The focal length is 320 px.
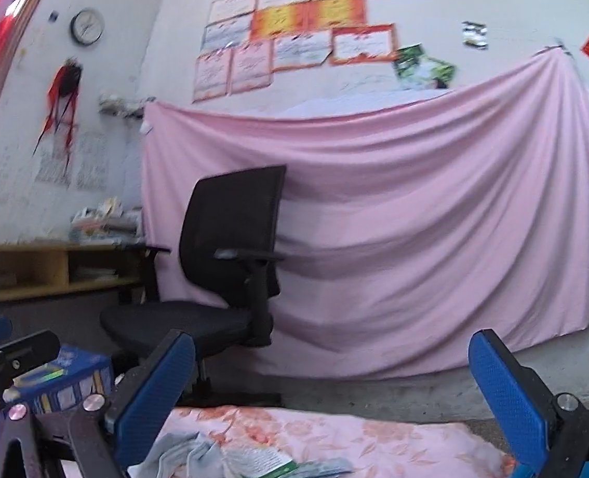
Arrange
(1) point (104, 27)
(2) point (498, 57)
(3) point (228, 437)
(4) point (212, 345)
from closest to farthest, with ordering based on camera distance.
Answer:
(3) point (228, 437)
(4) point (212, 345)
(2) point (498, 57)
(1) point (104, 27)

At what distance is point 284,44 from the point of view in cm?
124.6

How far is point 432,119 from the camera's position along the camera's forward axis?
1001 mm

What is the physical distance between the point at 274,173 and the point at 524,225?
88.0cm

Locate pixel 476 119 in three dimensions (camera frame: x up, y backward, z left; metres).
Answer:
(0.439, -0.954, -0.643)

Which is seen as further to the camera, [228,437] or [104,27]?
[104,27]

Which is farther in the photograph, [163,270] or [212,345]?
[163,270]

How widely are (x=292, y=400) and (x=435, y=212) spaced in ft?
3.050

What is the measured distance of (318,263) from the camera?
111.0 centimetres

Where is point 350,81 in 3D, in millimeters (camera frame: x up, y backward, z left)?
(632, -1152, -210)

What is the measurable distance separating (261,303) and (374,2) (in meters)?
1.350

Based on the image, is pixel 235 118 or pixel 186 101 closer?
pixel 235 118

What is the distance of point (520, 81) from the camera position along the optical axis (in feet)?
2.947

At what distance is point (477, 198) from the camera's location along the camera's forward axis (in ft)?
3.129

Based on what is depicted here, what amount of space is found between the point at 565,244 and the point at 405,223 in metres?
0.613

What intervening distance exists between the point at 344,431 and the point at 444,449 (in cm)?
12.5

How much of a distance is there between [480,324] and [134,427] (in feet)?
3.643

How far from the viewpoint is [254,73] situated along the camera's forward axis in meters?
1.284

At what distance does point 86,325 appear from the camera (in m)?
1.209

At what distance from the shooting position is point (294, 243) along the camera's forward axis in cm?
113.2

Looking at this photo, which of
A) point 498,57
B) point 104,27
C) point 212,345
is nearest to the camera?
point 212,345

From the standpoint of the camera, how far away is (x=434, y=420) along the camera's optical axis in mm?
1023

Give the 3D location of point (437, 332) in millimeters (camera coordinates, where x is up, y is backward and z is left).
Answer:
(-317, -960, -472)
